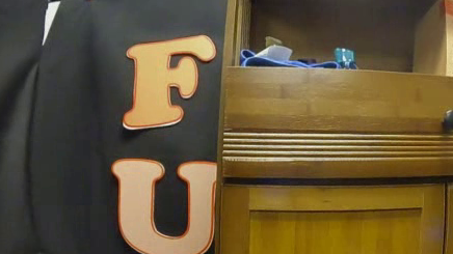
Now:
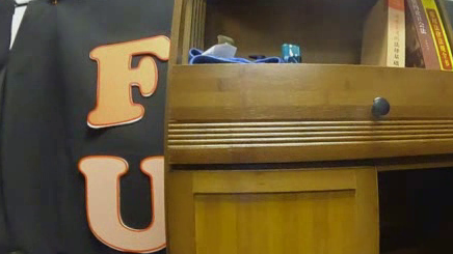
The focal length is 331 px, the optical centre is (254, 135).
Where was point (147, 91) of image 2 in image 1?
[186, 93]
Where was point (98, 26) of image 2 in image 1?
[135, 24]
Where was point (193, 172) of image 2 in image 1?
[251, 186]
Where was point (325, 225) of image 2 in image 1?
[389, 245]
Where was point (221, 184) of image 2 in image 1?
[281, 200]
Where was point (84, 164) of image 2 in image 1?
[118, 166]
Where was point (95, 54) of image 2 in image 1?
[131, 52]
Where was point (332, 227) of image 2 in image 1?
[396, 248]
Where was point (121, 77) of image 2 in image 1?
[159, 77]
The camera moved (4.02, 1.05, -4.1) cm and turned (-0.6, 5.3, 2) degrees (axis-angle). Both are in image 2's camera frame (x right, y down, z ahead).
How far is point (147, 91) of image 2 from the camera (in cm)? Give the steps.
Match in image 1: (186, 93)
Lens distortion: too large to triangulate
Depth: about 96.0 cm
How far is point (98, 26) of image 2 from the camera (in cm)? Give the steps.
Match in image 1: (135, 24)
Lens distortion: too large to triangulate
Depth: about 102.7 cm
